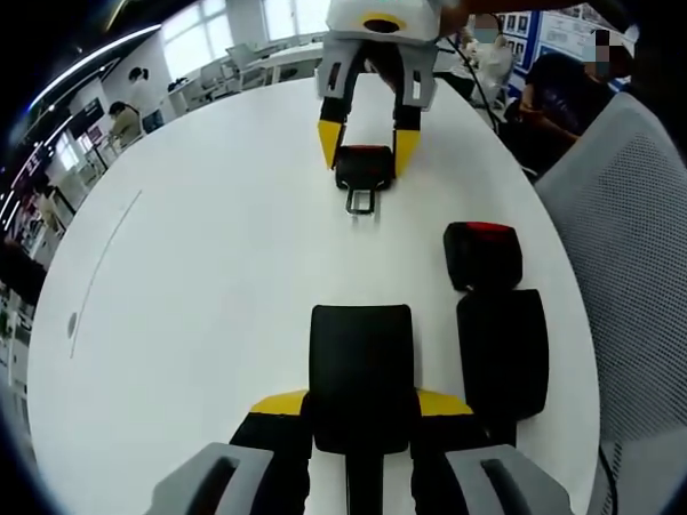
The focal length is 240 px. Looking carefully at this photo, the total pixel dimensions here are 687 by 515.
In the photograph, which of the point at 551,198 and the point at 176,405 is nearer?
the point at 176,405

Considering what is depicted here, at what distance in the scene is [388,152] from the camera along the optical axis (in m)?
0.208

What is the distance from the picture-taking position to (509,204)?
194 mm

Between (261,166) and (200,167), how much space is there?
0.366ft

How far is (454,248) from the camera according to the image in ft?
0.473

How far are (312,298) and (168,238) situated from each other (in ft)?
0.599

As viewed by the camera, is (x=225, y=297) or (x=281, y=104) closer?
(x=225, y=297)

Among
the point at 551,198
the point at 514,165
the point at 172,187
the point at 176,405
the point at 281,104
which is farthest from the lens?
the point at 281,104

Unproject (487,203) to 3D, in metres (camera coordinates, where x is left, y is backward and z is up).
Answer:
(-0.133, -0.196, 0.053)

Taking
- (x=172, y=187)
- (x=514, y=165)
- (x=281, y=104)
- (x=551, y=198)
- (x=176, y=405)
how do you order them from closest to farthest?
(x=176, y=405), (x=551, y=198), (x=514, y=165), (x=172, y=187), (x=281, y=104)

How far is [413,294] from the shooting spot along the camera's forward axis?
155 mm

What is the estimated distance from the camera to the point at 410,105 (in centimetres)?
17.6

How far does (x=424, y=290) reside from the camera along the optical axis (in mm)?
156

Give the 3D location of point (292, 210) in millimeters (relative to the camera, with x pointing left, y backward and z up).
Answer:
(45, -208, 41)

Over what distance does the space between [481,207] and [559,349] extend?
0.463 feet

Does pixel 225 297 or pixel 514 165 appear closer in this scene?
pixel 225 297

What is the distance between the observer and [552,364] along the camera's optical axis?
0.112 metres

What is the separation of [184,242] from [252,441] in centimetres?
20.8

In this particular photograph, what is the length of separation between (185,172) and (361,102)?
0.960 ft

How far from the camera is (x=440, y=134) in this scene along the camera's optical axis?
269 millimetres

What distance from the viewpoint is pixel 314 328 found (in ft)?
0.366

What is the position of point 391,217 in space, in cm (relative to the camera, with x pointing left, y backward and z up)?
(-3.9, -19.3, 3.3)

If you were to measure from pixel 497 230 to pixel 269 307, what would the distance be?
0.542 feet
